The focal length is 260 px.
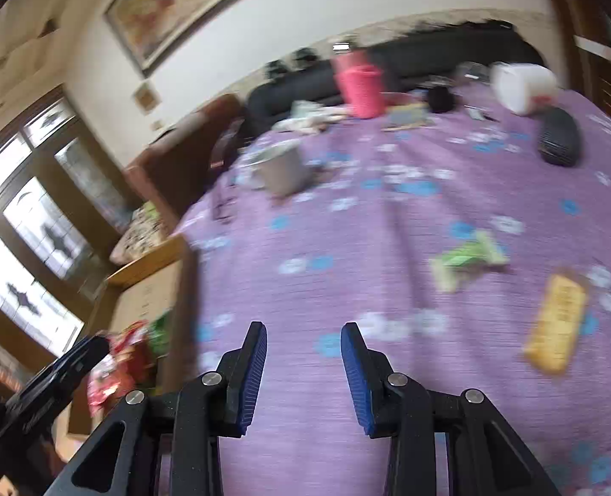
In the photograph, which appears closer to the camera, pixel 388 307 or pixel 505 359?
pixel 505 359

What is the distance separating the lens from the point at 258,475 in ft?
0.428

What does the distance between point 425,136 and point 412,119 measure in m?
0.078

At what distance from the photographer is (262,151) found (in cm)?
39.2

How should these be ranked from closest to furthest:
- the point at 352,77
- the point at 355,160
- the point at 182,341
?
the point at 182,341
the point at 355,160
the point at 352,77

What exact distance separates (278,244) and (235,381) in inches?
9.40

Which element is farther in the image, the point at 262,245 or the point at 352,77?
the point at 352,77

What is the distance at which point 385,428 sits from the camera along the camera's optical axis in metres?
0.060

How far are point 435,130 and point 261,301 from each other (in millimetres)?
357

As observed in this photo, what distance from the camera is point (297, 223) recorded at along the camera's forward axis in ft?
1.050

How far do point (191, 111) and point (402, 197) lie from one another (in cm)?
229.7

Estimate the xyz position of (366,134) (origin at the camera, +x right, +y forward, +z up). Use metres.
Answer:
(0.110, 0.434, 0.207)

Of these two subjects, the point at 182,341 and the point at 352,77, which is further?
the point at 352,77

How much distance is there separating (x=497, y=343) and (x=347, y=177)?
0.277 meters

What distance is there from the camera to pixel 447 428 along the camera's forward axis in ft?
0.190

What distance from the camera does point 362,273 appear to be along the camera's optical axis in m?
0.224

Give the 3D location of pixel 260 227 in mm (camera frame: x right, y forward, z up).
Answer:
(-61, 352, 28)

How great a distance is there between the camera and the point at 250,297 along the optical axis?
0.873 feet

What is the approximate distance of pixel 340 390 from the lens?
0.160 meters

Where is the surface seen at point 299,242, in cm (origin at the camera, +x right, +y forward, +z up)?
(-0.7, 29.4, 0.6)

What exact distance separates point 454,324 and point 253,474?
7.08 inches

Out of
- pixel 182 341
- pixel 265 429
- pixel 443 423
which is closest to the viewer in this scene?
pixel 443 423

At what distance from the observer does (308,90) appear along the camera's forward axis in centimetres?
130.9
